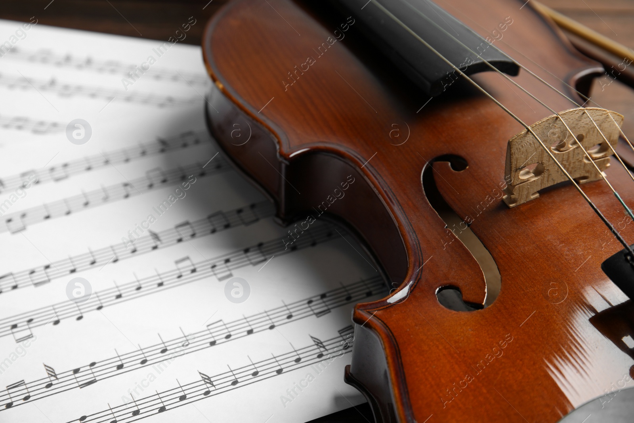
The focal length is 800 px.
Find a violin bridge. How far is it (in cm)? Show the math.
Pixel: (562, 148)
Edges: (504, 190), (622, 116)
Size in the image = √((622 − 504)² + (190 − 116)²) = 139 px
True size ≈ 3.9 cm
Depth = focal length × true size ÷ size in the image = 800 × 3.9 ÷ 139 = 22.4 cm
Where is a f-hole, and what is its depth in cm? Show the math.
Pixel: (463, 236)
Edges: (437, 158), (479, 307)
Size in the image = √((479 − 437)² + (307 − 158)²) = 155 px
True size ≈ 4.7 cm
Depth = focal length × true size ÷ size in the image = 800 × 4.7 ÷ 155 = 24.3 cm
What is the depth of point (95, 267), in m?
0.28
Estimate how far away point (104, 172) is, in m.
0.31
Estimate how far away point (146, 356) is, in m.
0.26
